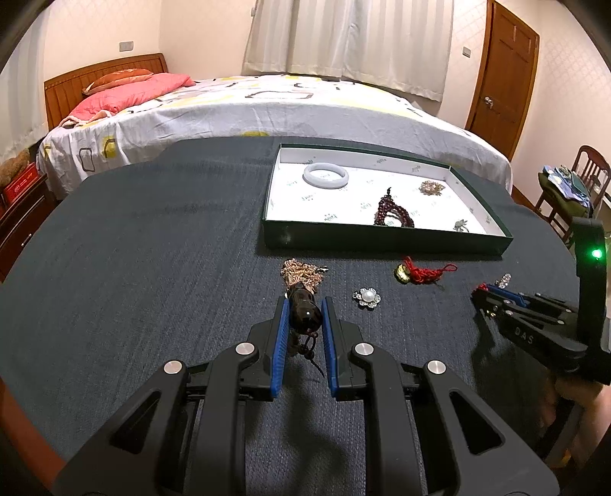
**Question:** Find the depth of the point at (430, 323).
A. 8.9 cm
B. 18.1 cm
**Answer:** B

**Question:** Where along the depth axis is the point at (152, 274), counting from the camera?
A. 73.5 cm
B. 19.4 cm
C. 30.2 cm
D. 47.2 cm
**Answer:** B

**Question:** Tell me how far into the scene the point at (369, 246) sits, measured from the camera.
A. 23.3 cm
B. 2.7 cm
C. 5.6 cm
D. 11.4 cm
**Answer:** A

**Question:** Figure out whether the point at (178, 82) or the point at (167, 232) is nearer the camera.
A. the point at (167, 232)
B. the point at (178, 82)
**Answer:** A

